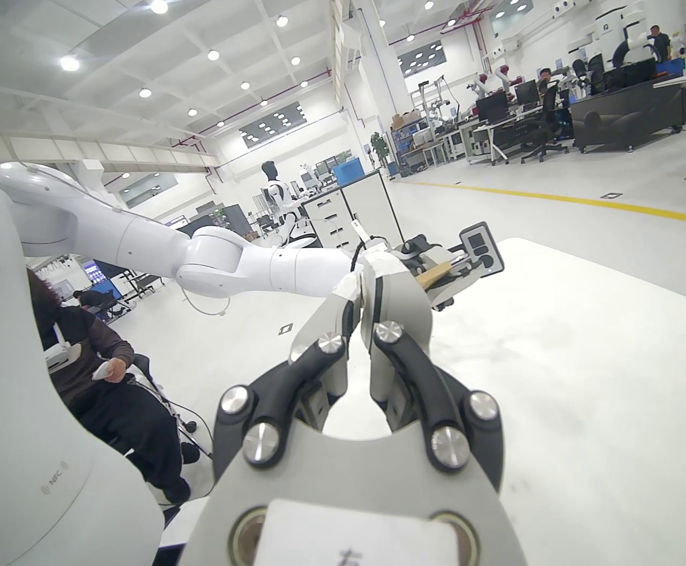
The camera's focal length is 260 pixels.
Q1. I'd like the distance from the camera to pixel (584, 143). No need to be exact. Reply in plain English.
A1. Pixel (584, 143) sits 3.2 m from the camera.

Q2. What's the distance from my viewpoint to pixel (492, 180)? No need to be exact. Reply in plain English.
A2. The estimated depth of pixel (492, 180) from the camera is 3.9 m.

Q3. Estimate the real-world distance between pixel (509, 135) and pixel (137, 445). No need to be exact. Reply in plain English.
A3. The distance of pixel (509, 135) from pixel (137, 445) is about 5.7 m.

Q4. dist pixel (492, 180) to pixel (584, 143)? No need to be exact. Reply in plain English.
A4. The segment joining pixel (492, 180) and pixel (584, 143) has a length of 1.2 m.

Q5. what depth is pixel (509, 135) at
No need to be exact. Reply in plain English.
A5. From where the picture was taken, pixel (509, 135) is about 4.2 m away.

